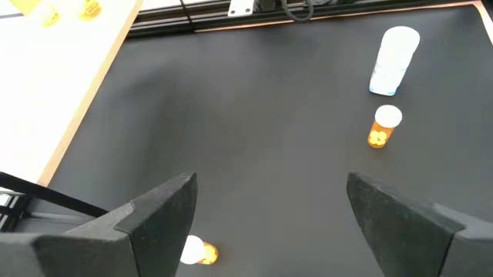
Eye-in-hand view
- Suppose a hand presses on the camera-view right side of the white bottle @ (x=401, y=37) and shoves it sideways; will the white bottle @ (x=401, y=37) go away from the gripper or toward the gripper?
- toward the gripper
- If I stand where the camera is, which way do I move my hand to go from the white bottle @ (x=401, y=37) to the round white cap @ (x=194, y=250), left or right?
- left
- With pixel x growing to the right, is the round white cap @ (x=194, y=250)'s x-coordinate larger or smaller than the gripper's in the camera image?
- smaller
